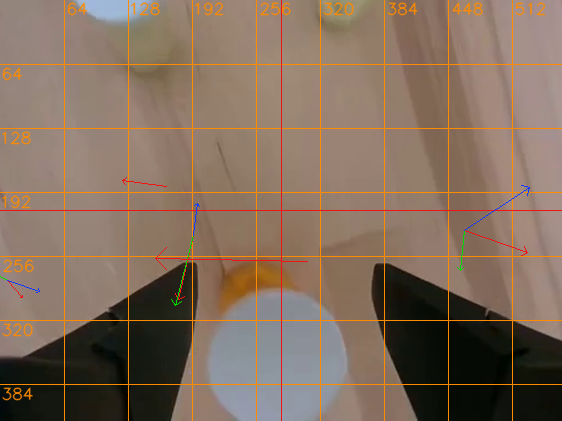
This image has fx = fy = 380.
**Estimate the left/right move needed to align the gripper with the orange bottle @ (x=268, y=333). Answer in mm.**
7 to the left

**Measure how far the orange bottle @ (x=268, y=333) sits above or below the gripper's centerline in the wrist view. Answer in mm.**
18 down

